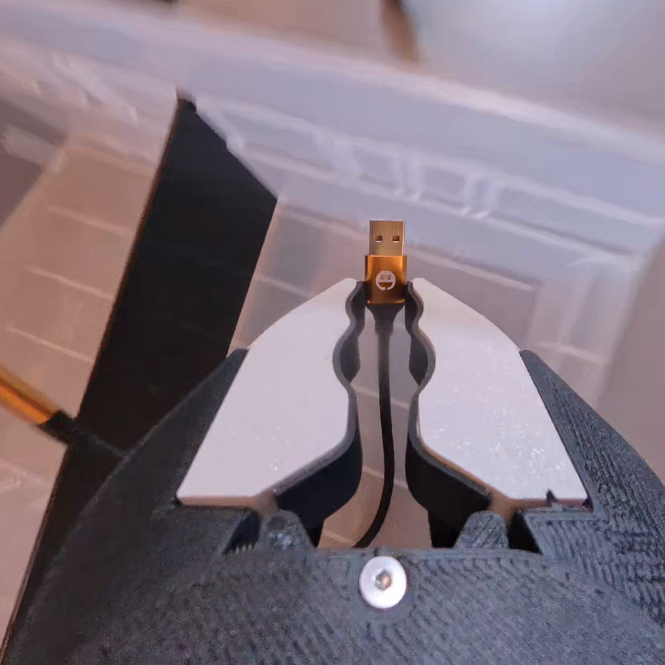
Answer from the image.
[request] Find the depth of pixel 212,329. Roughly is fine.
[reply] I'd say 0.18 meters.
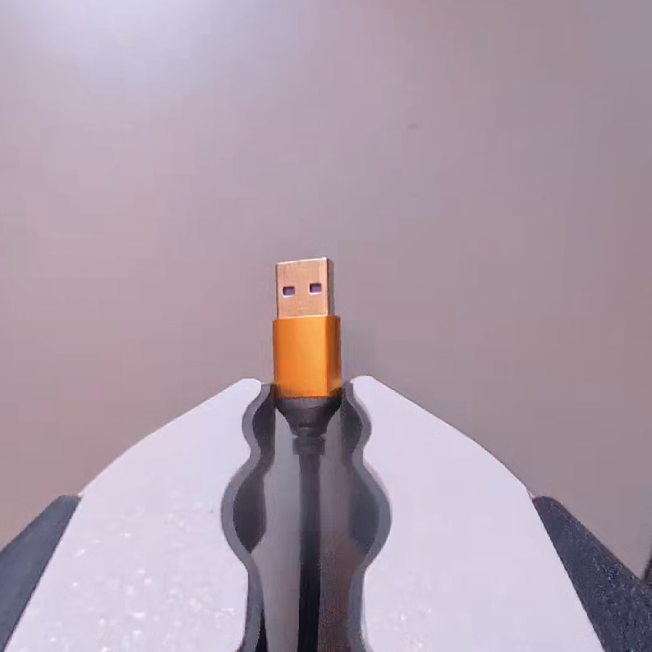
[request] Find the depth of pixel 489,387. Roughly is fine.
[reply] I'd say 0.16 meters.
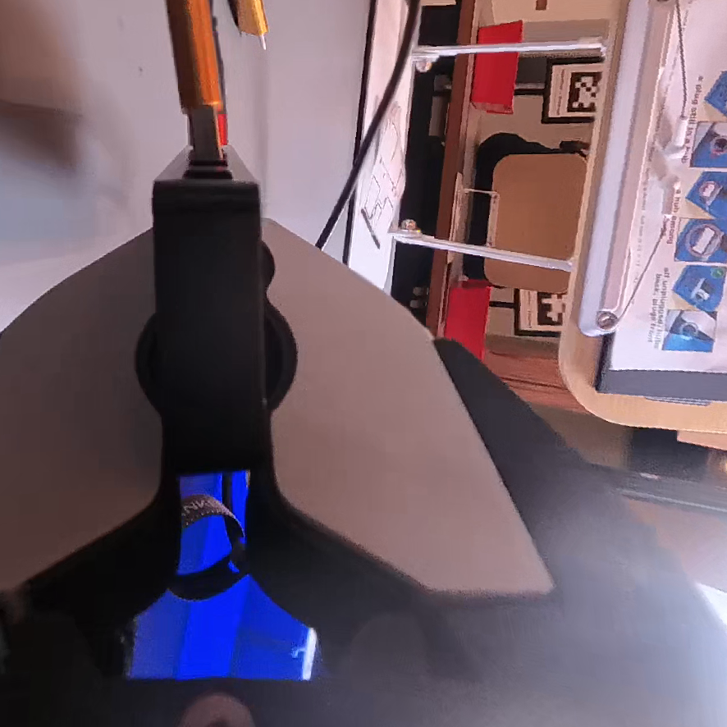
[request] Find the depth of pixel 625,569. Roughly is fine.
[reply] I'd say 0.08 meters.
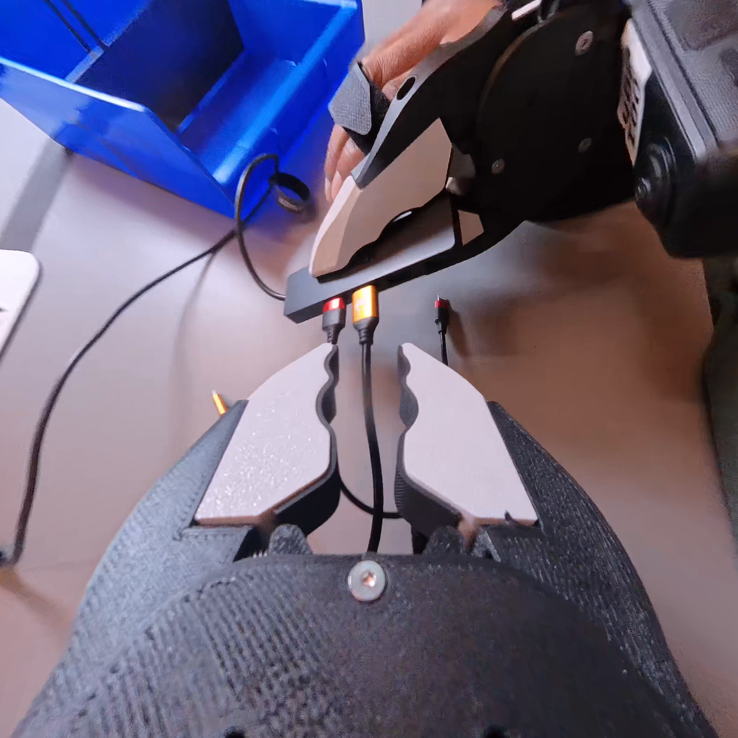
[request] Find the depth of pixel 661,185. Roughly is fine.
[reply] I'd say 0.09 meters.
